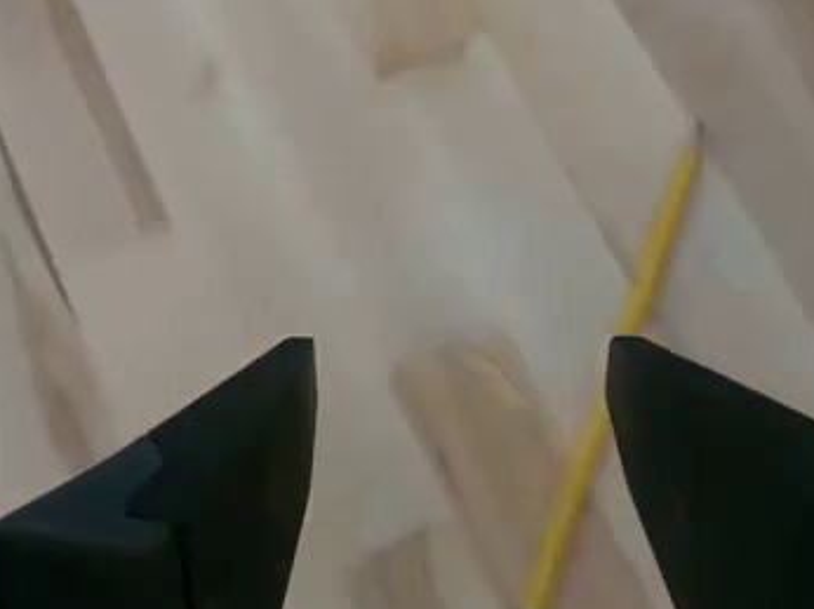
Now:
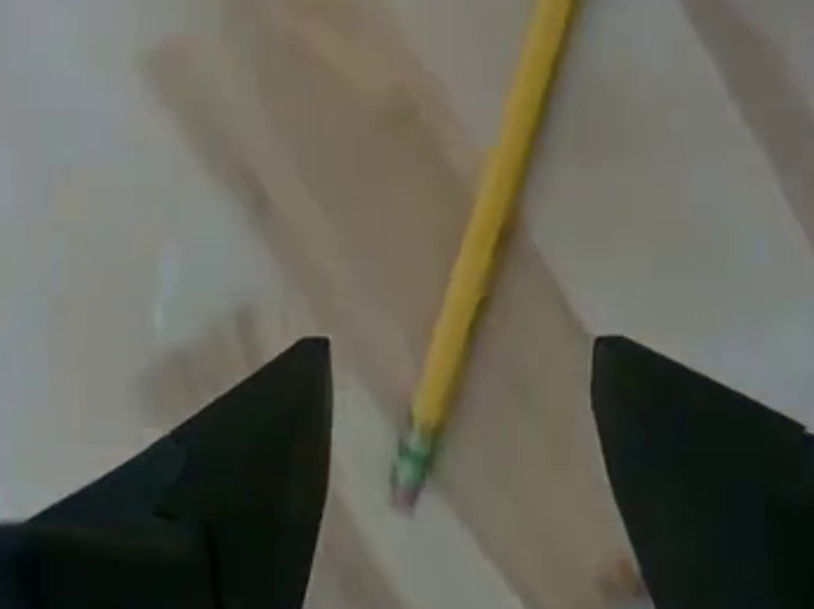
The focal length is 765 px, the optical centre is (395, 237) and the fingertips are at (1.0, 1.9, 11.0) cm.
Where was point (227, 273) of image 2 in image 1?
[415, 501]
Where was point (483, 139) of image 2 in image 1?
[574, 445]
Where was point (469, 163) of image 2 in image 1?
[565, 459]
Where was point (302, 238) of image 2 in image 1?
[465, 485]
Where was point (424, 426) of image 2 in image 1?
out of view
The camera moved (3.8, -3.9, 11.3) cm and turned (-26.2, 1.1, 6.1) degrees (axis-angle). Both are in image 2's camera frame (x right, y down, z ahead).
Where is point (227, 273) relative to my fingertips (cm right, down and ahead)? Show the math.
In image 1: (415, 501)
Lens distortion: small
Corrected for the turn = (415, 501) rotated by (26.2, -1.1, -6.1) degrees = (408, 139)
Parallax in x = 408 - 227 = 181 px
Pixels from centre = 408 - 395 = 13 px
Depth = (focal length * move right - pixels from centre * move ahead) / parallax = (765 * 3.8 - 13 * 11.3) / 181 = (2907 - 146.9) / 181 = 2760.1 / 181 = 15.2 cm
Right of the camera = (x - centre x) * depth / focal length = (227 - 395) * 15.2 / 765 = -3.3 cm
Down from the camera = (y - centre y) * depth / focal length = (273 - 237) * 15.2 / 765 = 0.7 cm
Offset = (right, down, depth) - fingertips = (-3.3, 0.7, 15.2) - (1.0, 1.9, 11.0) = (-4.3, -1.2, 4.2) cm
Between the fingers? no
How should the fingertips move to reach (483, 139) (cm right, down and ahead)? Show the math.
In image 1: (574, 445)
Lens distortion: small
Corrected for the turn = (574, 445) rotated by (26.2, -1.1, -6.1) degrees = (558, 70)
Parallax in x = 558 - 483 = 75 px
Pixels from centre = 558 - 395 = 163 px
Depth = (focal length * move right - pixels from centre * move ahead) / parallax = (765 * 3.8 - 163 * 11.3) / 75 = (2907 - 1841.9) / 75 = 1065.1 / 75 = 14.2 cm
Right of the camera = (x - centre x) * depth / focal length = (483 - 395) * 14.2 / 765 = 1.6 cm
Down from the camera = (y - centre y) * depth / focal length = (139 - 237) * 14.2 / 765 = -1.8 cm
Offset = (right, down, depth) - fingertips = (1.6, -1.8, 14.2) - (1.0, 1.9, 11.0) = (0.6, -3.7, 3.2) cm
Between the fingers? no
